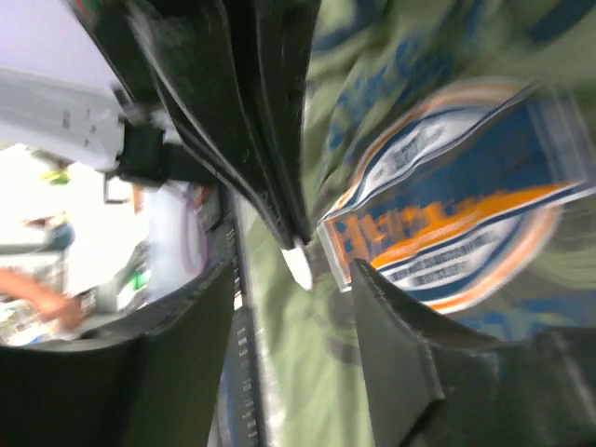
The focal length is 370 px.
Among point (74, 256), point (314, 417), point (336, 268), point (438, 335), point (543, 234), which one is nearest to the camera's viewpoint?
point (438, 335)

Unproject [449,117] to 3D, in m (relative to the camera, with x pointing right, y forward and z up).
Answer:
(0.084, 0.212, 0.060)

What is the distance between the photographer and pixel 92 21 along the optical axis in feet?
0.28

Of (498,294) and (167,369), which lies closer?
(167,369)

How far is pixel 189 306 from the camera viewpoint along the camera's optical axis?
0.309ft

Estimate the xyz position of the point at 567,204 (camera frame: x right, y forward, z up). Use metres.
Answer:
(0.117, 0.162, 0.008)

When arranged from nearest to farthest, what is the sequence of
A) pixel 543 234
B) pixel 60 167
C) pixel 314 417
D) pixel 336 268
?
pixel 543 234 → pixel 336 268 → pixel 314 417 → pixel 60 167

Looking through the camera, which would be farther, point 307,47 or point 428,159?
point 428,159

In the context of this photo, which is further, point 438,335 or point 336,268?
point 336,268

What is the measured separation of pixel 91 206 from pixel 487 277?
251.2 centimetres

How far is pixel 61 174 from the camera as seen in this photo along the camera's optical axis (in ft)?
7.50

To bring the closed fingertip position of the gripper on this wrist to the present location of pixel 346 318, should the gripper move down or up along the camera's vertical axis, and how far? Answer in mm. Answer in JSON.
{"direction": "down", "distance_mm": 55}

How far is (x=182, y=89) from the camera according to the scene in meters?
0.10

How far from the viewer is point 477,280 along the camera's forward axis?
19.6cm

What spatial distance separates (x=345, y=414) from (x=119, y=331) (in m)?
0.24

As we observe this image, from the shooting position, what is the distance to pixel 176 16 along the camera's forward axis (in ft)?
0.28

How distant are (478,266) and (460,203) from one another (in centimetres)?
3.6

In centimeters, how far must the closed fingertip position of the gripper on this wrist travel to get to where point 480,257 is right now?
10.8

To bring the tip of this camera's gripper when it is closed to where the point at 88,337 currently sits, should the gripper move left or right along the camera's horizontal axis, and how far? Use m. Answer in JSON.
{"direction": "left", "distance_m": 0.038}

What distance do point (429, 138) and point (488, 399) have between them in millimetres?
200

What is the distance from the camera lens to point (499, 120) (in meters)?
0.19

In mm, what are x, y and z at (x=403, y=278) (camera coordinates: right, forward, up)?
(63, 236, -37)

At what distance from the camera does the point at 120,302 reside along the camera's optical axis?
1.05m

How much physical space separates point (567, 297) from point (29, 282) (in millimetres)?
1352

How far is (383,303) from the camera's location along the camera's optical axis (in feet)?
0.31

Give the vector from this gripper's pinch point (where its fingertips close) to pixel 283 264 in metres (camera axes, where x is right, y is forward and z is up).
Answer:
(-0.015, 0.183, -0.020)

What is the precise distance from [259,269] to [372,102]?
0.19 m
